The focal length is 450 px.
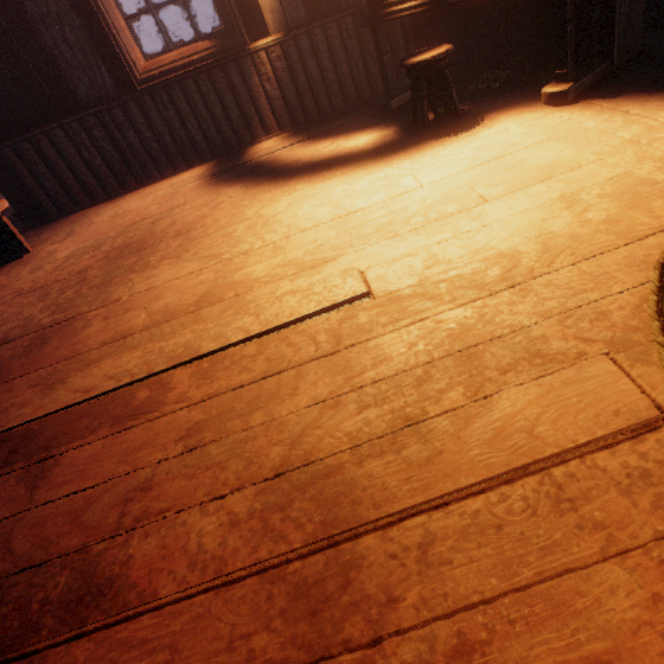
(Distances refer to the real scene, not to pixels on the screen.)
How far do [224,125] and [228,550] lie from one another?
4574 millimetres

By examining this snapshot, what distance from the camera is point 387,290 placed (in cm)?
194

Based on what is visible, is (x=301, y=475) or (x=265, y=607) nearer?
(x=265, y=607)

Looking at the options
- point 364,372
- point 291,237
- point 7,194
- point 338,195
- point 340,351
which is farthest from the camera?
point 7,194

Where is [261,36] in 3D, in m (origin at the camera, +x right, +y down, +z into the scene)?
(-0.69, -2.92, 4.38)

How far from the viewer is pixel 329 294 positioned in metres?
2.01

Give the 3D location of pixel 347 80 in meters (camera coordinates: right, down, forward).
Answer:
(0.17, -2.67, 4.66)

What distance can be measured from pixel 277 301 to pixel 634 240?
1.50m

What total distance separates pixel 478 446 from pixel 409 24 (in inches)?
168

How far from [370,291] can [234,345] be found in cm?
65

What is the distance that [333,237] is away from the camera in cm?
251

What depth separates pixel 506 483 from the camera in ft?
3.66

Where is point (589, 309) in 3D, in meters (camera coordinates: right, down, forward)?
(0.87, -0.08, 1.47)

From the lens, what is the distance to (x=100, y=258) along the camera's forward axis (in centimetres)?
353

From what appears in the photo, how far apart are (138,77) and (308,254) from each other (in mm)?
3295

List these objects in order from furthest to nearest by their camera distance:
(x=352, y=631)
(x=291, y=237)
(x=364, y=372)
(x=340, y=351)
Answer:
(x=291, y=237), (x=340, y=351), (x=364, y=372), (x=352, y=631)

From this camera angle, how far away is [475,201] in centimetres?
230

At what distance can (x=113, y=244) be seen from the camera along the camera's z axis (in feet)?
12.2

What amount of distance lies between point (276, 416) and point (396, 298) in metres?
0.71

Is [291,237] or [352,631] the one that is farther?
[291,237]

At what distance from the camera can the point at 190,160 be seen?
4.90m

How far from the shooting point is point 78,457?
1.76 m

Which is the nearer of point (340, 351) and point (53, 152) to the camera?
point (340, 351)
